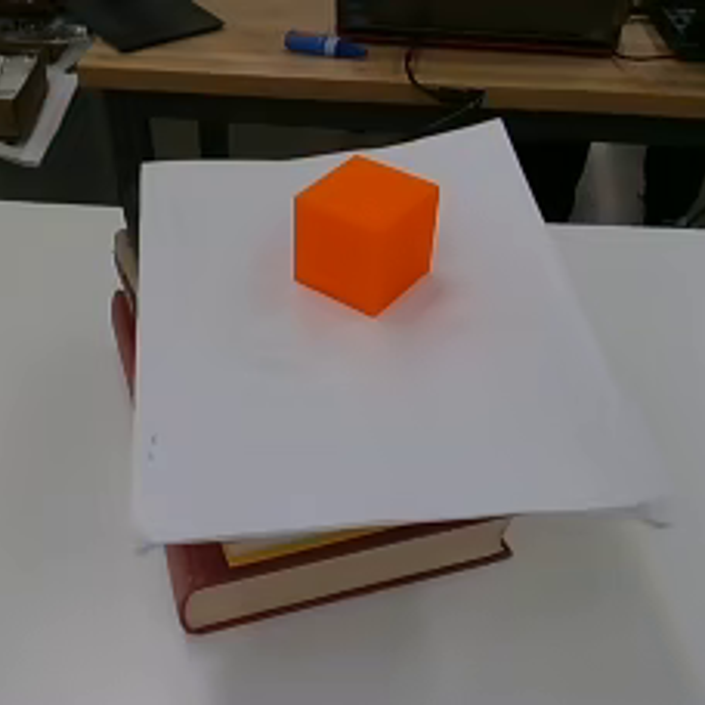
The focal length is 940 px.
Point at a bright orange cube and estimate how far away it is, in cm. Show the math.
Location: (363, 230)
Edges: (366, 159), (366, 313)
Size in the image = 313 − 159 = 154 px
Actual size ≈ 7.7 cm
Depth = focal length × actual size / size in the image = 940 × 7.7 / 154 = 47.0 cm
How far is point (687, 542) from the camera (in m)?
0.506
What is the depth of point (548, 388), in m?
0.416
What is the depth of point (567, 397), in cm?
41.2
